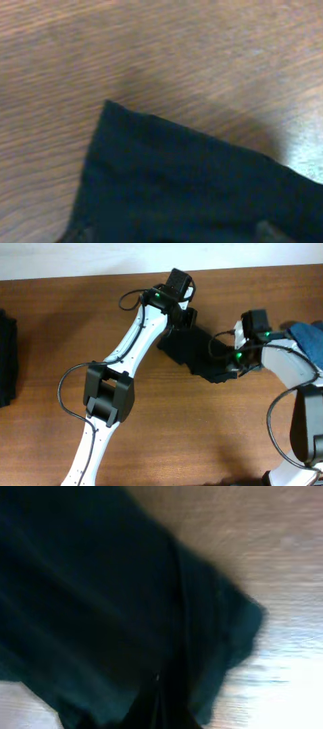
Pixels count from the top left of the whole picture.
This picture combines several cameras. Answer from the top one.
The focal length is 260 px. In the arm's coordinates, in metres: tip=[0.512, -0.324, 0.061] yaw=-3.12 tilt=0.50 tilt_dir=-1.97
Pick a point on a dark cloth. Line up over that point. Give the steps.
Dark cloth: pixel (183, 183)
Spot straight below the gripper: (150, 198)
Offset right in the picture ≈ 0.020 m
Offset up in the picture ≈ 0.009 m
Picture right, in the arm's axes = (cos(yaw), sin(yaw)) = (cos(-3.12), sin(-3.12)) = (-1.000, -0.022)
Picture up, in the arm's axes = (-sin(yaw), cos(yaw)) = (0.022, -1.000)
Move = offset right × picture right + offset up × picture up = 0.020 × (-1.000, -0.022) + 0.009 × (0.022, -1.000) = (-0.020, -0.009) m
New position = tip + move = (0.512, -0.324) + (-0.020, -0.009) = (0.492, -0.333) m
Distance to move = √((-0.020)² + (-0.009)²) = 0.022 m
Lined up already (within 0.02 m)? 0.022 ≥ 0.02, so no
